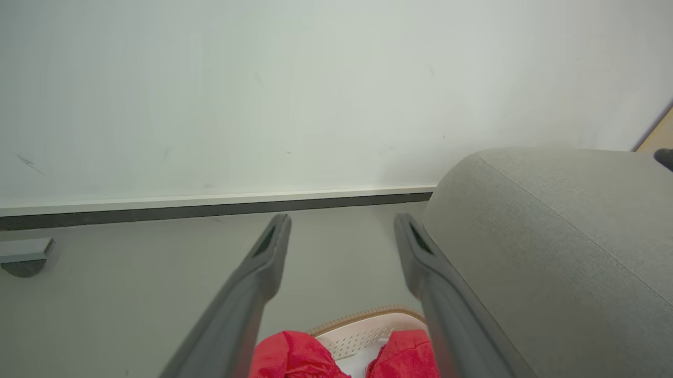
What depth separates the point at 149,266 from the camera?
55.5cm

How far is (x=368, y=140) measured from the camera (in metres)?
0.721

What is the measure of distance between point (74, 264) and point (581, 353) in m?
0.939

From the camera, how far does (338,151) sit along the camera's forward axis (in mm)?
712

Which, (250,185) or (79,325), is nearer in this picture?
(79,325)

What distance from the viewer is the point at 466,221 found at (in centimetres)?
53.5

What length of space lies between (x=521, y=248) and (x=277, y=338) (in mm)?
419

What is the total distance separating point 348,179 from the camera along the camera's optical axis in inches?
30.87

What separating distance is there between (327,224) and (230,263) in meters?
0.292

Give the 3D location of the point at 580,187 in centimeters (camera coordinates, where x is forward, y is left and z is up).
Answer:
(43.4, -42.9, 2.2)

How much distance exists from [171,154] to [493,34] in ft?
2.771

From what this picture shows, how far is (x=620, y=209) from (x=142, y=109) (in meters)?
0.882

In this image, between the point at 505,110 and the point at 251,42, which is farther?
the point at 505,110

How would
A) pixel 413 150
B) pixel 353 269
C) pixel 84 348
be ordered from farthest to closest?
pixel 413 150 → pixel 353 269 → pixel 84 348

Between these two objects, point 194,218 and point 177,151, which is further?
point 194,218

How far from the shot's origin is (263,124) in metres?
0.601

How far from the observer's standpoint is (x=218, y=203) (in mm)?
678

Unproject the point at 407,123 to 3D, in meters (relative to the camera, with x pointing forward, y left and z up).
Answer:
(0.722, -0.201, 0.218)

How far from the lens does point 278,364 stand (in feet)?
0.989

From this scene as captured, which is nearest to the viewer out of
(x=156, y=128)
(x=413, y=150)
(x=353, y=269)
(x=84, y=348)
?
(x=84, y=348)

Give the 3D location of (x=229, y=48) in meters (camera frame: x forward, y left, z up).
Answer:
(0.491, 0.209, 0.297)

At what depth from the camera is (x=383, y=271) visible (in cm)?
66.6

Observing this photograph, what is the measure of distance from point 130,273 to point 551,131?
1384mm
